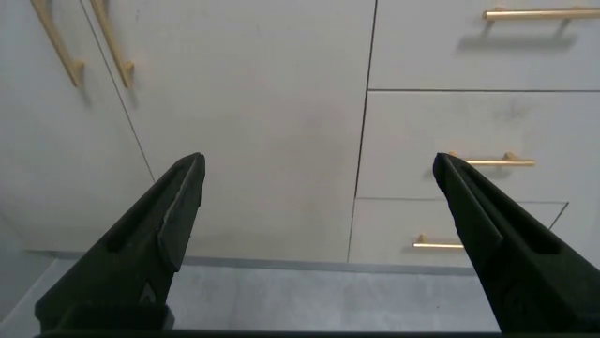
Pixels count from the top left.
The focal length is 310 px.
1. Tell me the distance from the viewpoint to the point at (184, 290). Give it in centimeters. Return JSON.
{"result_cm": 77.0}
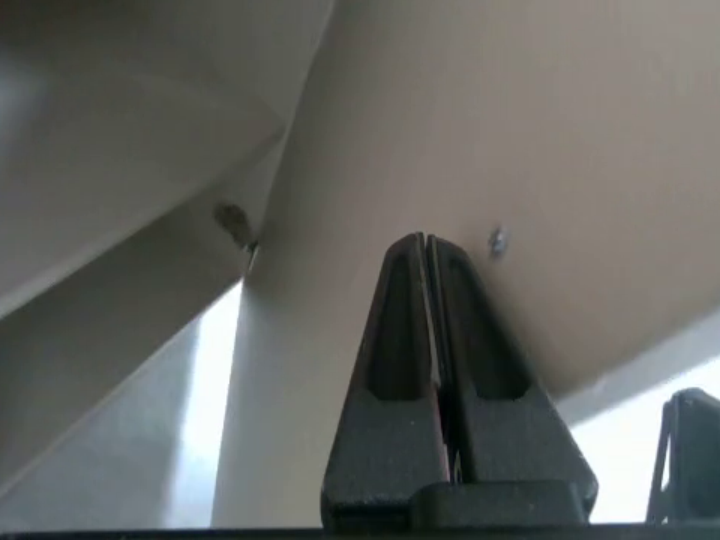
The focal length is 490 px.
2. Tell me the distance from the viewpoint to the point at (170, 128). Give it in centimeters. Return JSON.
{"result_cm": 43.7}
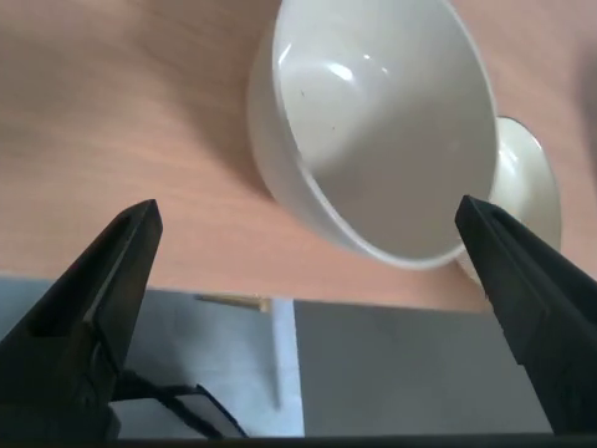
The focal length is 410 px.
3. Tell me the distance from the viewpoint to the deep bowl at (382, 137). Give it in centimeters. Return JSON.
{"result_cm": 23.6}
